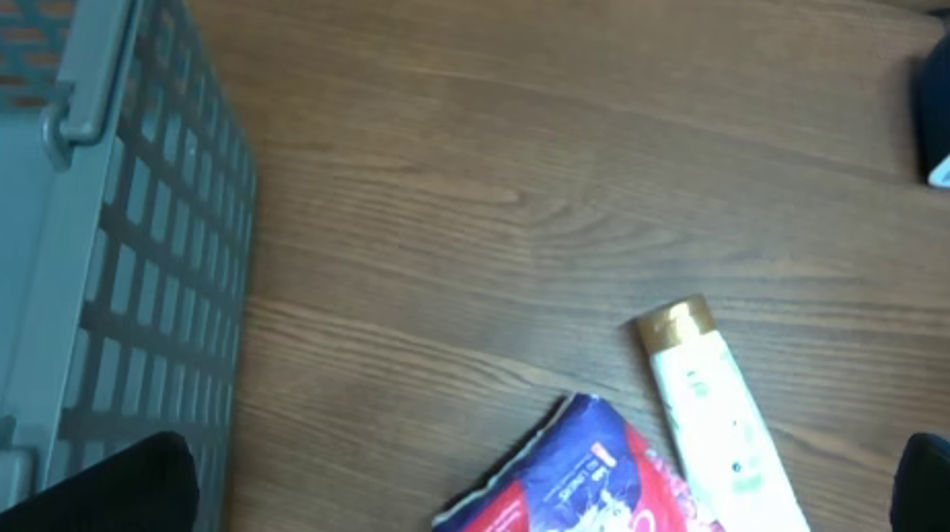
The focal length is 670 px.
### What left-right shift would put the TCP in line with the grey basket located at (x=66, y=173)? Answer in meters.
Around 0.146 m to the left.

### How much reach is still needed along the approach axis to get level with the grey basket? Answer in meters.
I'd say 0.125 m.

